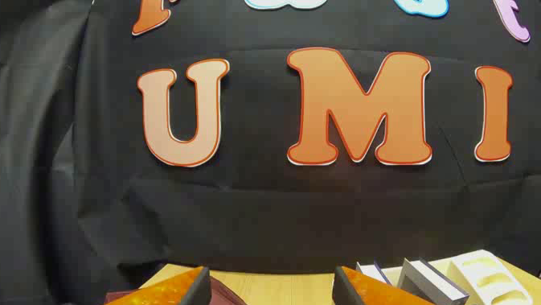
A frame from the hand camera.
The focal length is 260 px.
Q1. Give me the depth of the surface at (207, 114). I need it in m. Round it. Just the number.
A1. 0.64

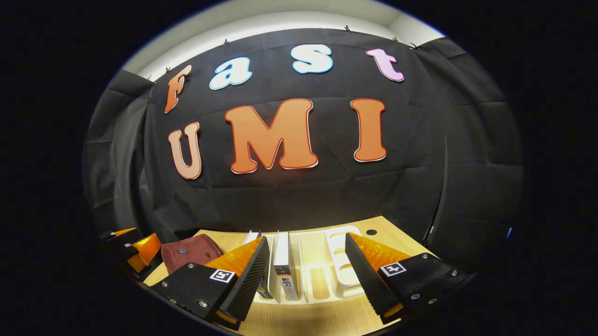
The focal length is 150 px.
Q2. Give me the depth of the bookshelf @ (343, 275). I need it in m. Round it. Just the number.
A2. 0.26

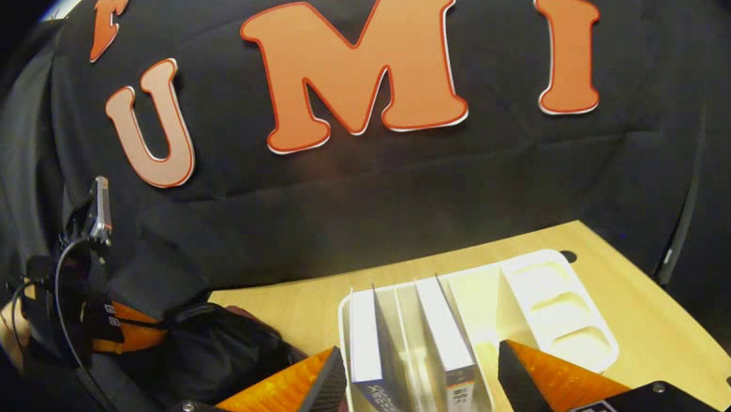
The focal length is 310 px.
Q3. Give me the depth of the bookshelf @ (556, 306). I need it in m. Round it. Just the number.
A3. 0.33

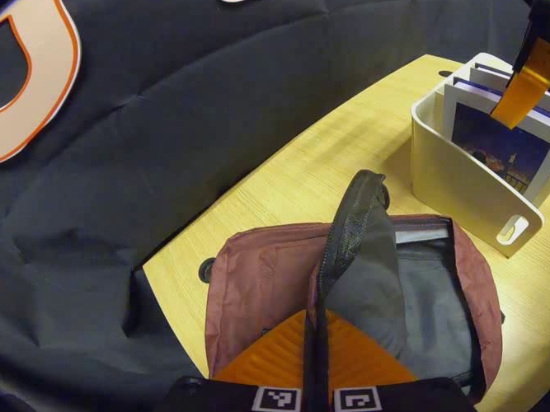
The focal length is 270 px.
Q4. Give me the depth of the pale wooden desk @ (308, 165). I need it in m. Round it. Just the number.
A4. 0.56

